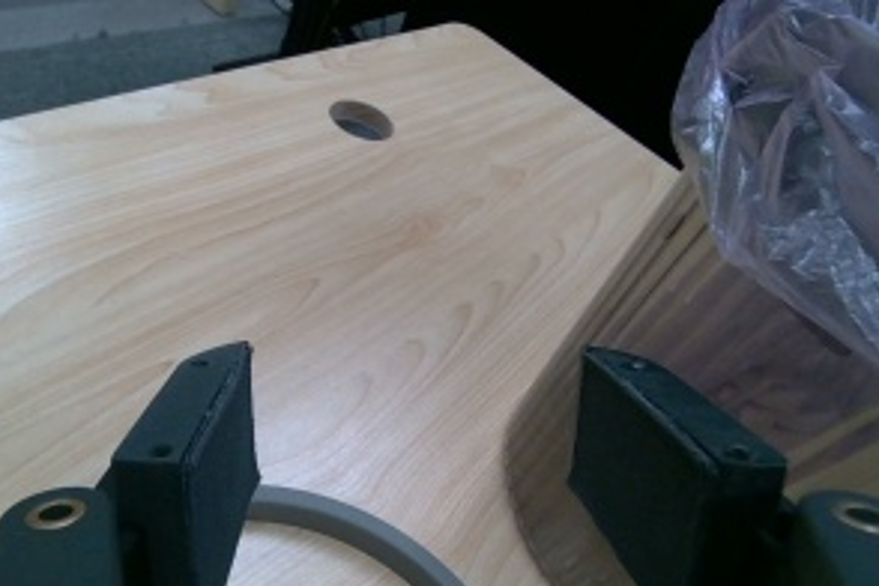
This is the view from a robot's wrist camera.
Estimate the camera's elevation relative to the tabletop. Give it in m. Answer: 0.245
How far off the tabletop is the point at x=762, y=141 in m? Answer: 0.180
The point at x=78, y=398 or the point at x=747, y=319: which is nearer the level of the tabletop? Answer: point at x=78, y=398
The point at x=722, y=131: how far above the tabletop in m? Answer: 0.176
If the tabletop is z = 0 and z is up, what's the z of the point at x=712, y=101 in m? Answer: 0.180
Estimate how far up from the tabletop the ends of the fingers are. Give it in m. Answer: 0.159
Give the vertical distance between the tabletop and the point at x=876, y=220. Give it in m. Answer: 0.184
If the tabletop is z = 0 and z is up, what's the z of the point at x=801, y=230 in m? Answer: 0.172
